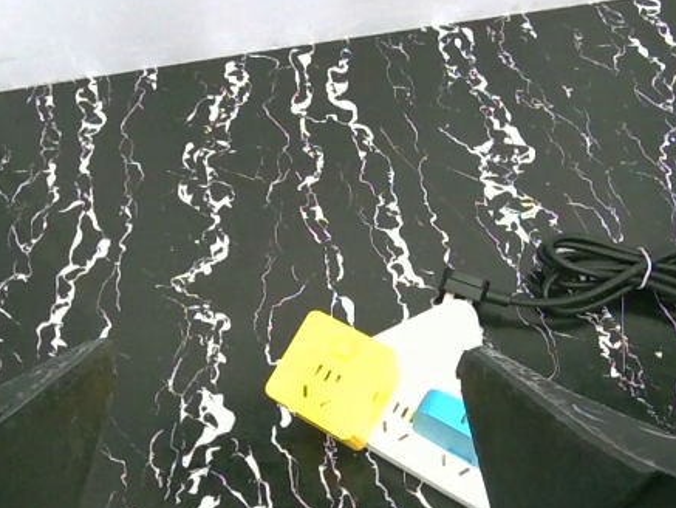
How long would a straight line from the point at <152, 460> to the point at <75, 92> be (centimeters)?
roughly 42.8 centimetres
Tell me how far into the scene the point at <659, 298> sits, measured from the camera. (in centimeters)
roughly 47.2 centimetres
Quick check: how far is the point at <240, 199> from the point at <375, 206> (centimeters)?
roughly 12.2 centimetres
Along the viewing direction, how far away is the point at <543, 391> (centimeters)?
roughly 11.0 centimetres
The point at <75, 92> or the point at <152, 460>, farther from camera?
the point at <75, 92>
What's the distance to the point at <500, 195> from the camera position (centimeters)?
roughly 53.6 centimetres
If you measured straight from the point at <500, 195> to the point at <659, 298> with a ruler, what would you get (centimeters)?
roughly 14.8 centimetres
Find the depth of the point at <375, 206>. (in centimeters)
roughly 53.5 centimetres
